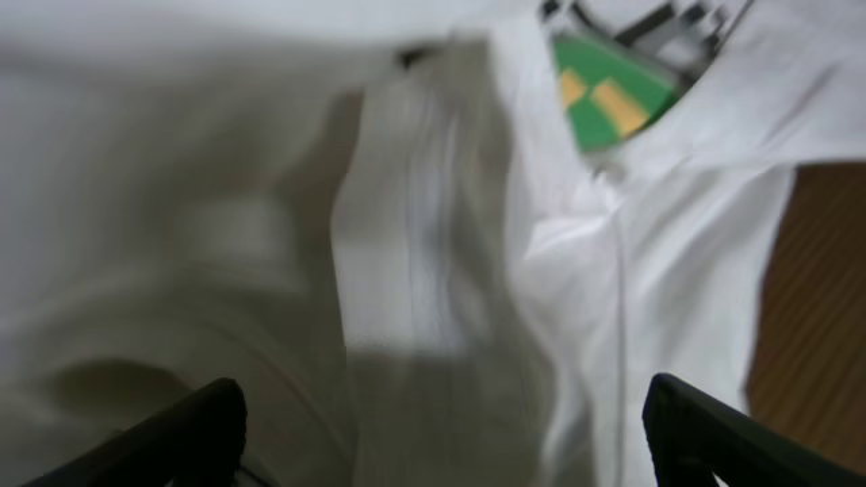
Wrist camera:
what's the forward distance to the white fabric at 536,276 from the fingertips along the gripper's pointing direction
A: 4 cm
B: 8 cm
C: 1 cm
D: 2 cm
A
Work out how much the end effector should move sideways and vertically to point at the white fabric at 536,276.
A: left by 3 cm / up by 1 cm
B: right by 3 cm / up by 1 cm
B
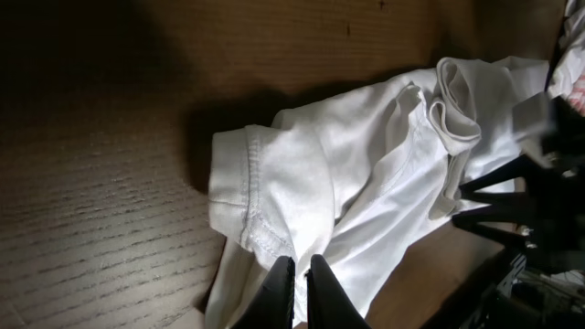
what's the forward distance to the white fabric at 334,183 from the fingertips along the gripper's pointing direction
A: 54 cm
B: 15 cm
C: 8 cm
D: 28 cm
C
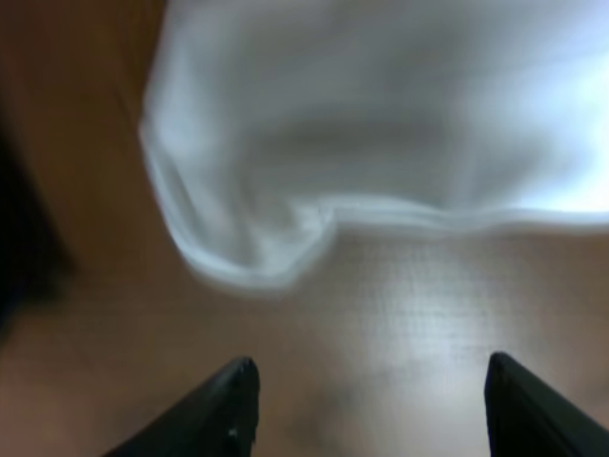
what's the forward distance to the white fabric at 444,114 from the fingertips along the gripper's pointing direction
A: 13 cm
B: 24 cm
C: 7 cm
C
